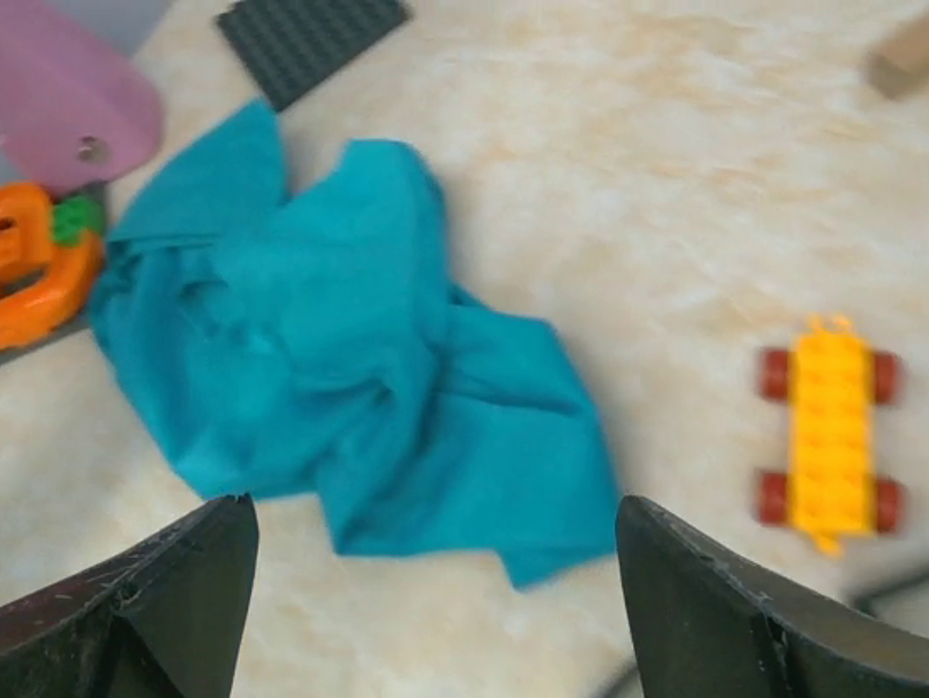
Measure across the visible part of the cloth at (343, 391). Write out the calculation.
Real size ≈ 19.4 cm
Opposite edges: (210, 495), (469, 295)
Size in the image = sqrt((469 - 210)^2 + (495 - 295)^2) = 327 px
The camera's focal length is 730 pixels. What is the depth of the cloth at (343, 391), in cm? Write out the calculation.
Distance from the camera = focal length * real size / size in the image = 730 * 19.4 / 327 = 43.3 cm
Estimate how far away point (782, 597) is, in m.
0.09
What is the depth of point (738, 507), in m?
0.37
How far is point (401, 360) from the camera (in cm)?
40.0
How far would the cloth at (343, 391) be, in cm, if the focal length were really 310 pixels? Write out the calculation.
Distance from the camera = focal length * real size / size in the image = 310 * 19.4 / 327 = 18.4 cm
